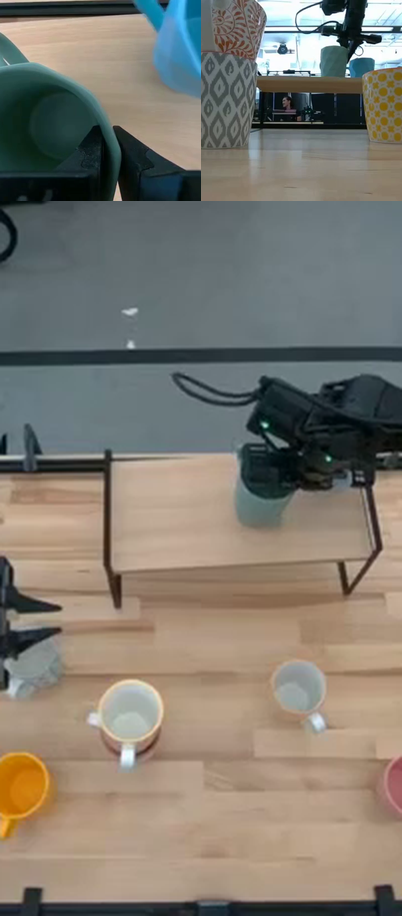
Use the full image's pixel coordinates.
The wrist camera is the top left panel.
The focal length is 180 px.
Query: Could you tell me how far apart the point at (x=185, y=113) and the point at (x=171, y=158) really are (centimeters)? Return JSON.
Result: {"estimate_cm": 4.6}
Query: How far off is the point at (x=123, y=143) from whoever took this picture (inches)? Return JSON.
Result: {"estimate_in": 3.2}
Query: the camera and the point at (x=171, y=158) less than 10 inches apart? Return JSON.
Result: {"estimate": true}
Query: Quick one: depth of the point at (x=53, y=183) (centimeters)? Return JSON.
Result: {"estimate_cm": 3.5}
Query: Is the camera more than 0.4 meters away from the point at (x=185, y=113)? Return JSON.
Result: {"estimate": false}
